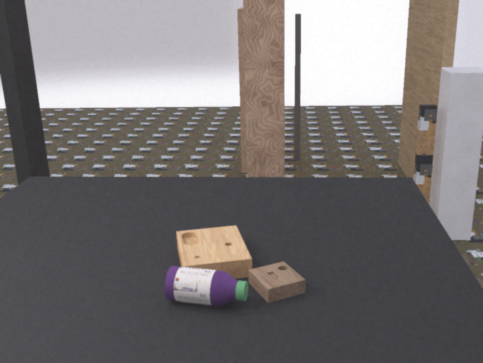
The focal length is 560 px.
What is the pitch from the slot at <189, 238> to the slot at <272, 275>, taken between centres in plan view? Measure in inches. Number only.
7.7

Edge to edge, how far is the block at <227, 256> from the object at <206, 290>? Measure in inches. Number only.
0.7

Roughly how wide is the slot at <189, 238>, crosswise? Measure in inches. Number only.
1.1

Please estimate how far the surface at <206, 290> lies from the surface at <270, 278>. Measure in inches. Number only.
4.5

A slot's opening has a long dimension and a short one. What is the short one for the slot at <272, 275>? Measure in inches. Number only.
0.5

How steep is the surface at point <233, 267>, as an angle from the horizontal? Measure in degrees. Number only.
90

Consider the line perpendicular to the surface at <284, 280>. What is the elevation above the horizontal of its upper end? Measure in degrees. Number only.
90

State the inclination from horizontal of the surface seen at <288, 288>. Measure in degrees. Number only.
90

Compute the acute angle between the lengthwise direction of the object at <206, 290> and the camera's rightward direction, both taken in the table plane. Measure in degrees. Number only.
15

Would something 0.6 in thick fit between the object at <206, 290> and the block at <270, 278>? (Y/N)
Y

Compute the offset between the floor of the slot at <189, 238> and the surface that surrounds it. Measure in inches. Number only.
0.4

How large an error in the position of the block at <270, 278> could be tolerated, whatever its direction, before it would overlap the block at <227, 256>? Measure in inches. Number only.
0.6

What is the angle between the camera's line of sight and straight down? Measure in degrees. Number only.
71

